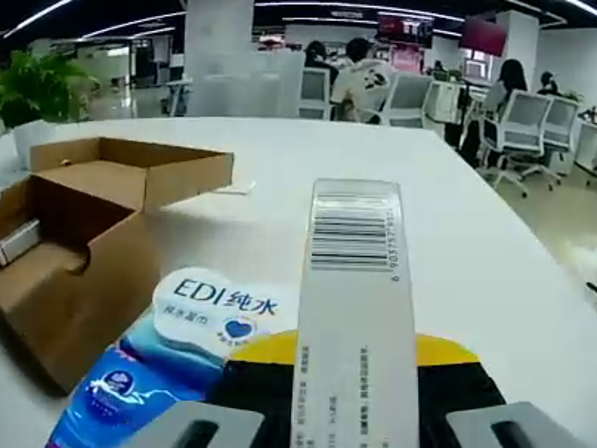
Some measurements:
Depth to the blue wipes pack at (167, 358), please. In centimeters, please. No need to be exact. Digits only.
14
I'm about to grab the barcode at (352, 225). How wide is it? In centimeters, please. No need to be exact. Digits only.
2
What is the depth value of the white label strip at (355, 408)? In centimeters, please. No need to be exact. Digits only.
6
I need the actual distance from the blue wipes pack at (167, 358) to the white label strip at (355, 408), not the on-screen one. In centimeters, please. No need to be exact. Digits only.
14
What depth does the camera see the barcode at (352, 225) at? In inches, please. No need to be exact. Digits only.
4
